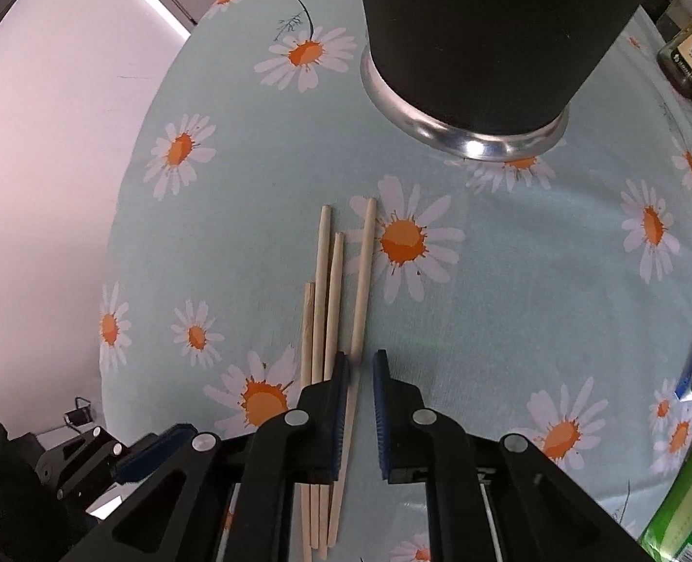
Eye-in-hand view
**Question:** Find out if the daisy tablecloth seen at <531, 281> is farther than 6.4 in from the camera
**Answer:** No.

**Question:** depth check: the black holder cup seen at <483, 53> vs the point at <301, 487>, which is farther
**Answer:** The point at <301, 487>.

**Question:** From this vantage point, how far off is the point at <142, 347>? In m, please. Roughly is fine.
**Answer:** 0.16 m.

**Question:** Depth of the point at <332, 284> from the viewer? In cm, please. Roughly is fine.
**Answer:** 13 cm.

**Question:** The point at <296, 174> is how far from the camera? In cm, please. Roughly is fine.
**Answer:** 14 cm.

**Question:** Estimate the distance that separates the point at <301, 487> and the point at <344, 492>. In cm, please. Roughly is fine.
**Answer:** 2 cm.

